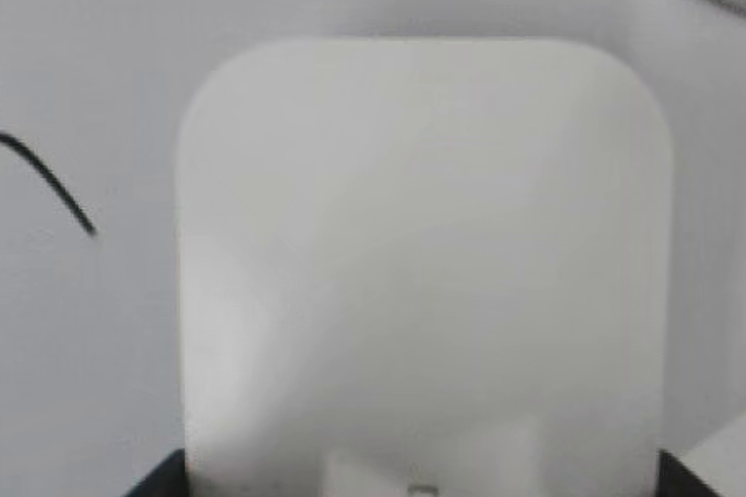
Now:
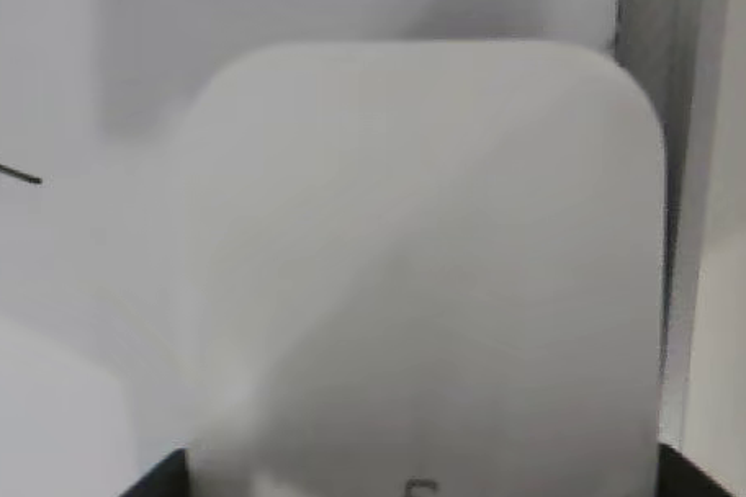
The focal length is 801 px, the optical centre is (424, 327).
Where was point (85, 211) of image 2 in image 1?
out of view
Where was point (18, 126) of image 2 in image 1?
out of view
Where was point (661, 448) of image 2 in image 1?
on the gripper
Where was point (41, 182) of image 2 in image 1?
out of view
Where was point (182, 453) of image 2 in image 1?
on the gripper
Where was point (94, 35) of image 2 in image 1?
out of view
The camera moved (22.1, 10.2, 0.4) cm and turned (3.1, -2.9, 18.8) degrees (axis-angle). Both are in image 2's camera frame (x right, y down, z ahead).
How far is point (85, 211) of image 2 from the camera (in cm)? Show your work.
In image 1: out of view, so can't triangulate
Depth by eye ≈ 15.3 cm
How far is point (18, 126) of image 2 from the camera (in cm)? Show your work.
In image 1: out of view, so can't triangulate
Depth by eye ≈ 15.0 cm
